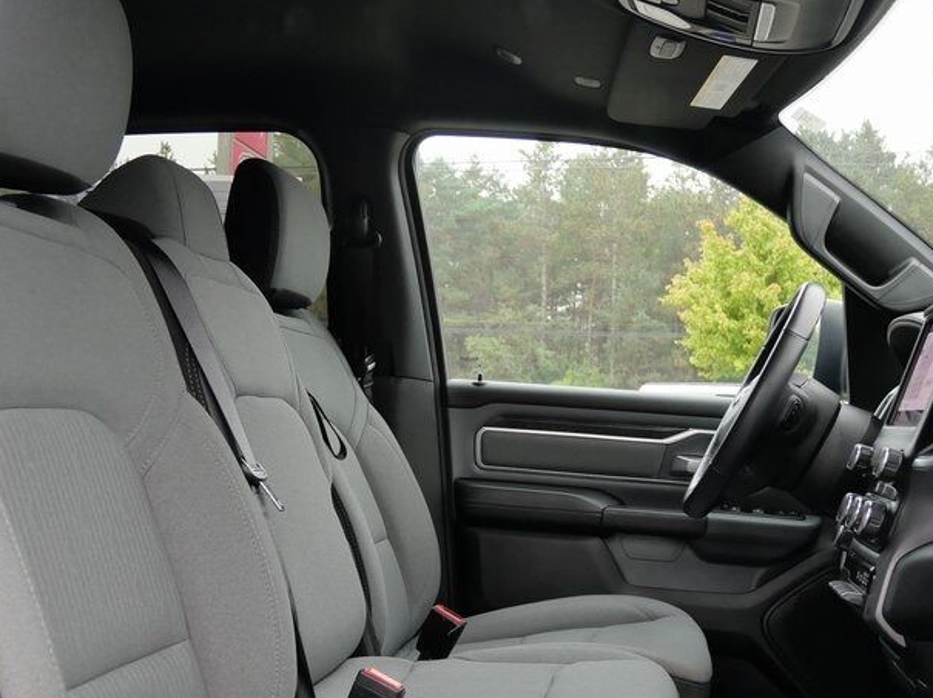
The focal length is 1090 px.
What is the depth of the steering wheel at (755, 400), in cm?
162.9
